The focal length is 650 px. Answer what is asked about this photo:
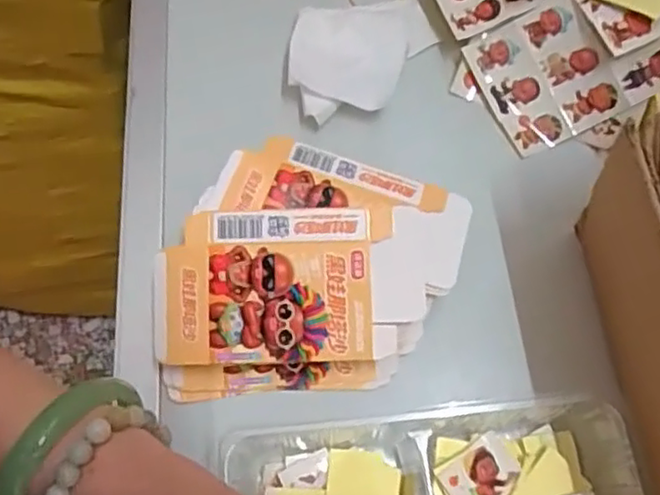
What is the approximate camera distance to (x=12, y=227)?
85.1 cm

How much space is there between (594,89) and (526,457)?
0.242 metres

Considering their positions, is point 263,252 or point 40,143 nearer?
point 263,252

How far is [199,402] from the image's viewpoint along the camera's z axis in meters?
0.382

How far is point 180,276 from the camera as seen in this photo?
358 mm

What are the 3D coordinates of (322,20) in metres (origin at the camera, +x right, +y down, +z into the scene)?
(-0.005, -0.163, 0.458)

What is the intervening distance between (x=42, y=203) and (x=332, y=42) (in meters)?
0.522

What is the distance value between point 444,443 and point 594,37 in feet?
0.914

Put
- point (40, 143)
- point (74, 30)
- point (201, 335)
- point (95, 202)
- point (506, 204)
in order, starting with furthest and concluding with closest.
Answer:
point (95, 202) → point (40, 143) → point (74, 30) → point (506, 204) → point (201, 335)

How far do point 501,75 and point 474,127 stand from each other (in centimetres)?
4.4

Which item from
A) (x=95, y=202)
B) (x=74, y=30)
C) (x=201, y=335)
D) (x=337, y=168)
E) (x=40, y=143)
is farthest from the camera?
(x=95, y=202)

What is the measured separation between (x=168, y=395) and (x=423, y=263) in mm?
166

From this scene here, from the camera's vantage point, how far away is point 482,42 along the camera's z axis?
1.483 ft

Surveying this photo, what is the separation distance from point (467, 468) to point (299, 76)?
0.264 meters

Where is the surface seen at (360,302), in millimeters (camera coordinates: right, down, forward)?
(16, 30, 360)

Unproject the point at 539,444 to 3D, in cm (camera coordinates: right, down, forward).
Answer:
(11.5, 10.8, 36.3)

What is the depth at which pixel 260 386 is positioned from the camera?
38.6cm

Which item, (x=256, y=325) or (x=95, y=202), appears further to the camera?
(x=95, y=202)

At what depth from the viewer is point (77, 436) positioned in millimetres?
252

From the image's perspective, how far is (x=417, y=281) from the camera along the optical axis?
0.367 m

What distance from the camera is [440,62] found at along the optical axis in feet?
1.516

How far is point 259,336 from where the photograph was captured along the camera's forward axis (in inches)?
14.11

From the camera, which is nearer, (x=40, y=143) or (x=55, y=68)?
(x=55, y=68)
